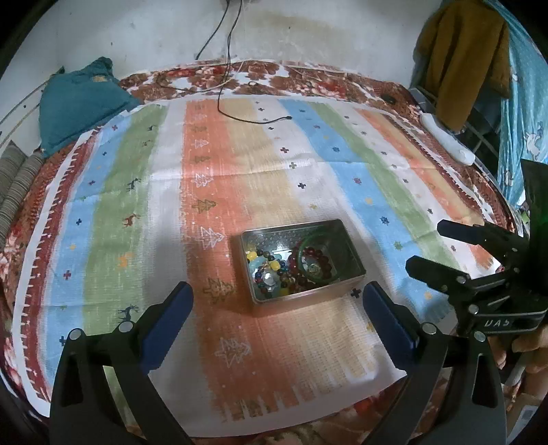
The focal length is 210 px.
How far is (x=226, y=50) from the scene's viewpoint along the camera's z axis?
0.711 meters

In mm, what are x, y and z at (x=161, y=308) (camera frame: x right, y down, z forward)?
(-53, 38, 80)

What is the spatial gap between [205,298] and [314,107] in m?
0.702

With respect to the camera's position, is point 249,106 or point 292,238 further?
point 249,106

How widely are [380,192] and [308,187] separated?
179mm

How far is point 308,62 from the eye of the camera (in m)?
0.854

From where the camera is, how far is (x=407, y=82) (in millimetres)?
980

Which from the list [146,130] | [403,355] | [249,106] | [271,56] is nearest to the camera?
[403,355]

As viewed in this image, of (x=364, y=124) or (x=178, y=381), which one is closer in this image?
(x=178, y=381)

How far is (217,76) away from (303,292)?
899mm

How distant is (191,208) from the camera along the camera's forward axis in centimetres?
32.7

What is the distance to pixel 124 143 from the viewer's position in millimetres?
410

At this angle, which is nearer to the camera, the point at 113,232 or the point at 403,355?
the point at 403,355

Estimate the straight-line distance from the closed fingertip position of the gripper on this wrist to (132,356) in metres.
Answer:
0.096

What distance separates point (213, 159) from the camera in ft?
1.352

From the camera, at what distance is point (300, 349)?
225 millimetres

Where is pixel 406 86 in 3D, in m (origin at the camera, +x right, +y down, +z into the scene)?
(0.887, -0.964, 1.007)

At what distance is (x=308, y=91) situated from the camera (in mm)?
768

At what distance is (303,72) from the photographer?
811 mm

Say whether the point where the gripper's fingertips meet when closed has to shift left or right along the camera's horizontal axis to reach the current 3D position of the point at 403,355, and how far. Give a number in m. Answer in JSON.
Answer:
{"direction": "right", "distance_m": 0.050}

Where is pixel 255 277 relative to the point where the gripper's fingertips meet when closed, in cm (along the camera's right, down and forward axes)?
(-3.0, 3.5, 14.7)

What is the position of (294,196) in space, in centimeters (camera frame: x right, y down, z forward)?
(3.1, -5.4, 38.7)

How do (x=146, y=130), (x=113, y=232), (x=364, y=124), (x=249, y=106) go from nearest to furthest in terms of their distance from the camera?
1. (x=113, y=232)
2. (x=146, y=130)
3. (x=249, y=106)
4. (x=364, y=124)

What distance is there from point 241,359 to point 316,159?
0.421 meters

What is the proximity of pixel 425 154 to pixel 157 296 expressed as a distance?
937 mm

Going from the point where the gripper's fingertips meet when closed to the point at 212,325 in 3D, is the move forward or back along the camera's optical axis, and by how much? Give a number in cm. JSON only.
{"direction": "forward", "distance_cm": 9.6}

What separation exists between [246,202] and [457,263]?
0.490m
